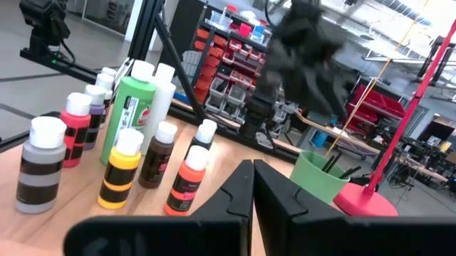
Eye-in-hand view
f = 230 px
(1) If a laser dot intended for the green cup @ [322, 183] fell on the orange bottle @ [192, 169], would the dot be off to the right or left of where it should be?
Solution: Left
(2) In the camera view, does sliding the green cup @ [322, 183] away from the orange bottle @ [192, 169] mean moving it right or left?
Solution: Right
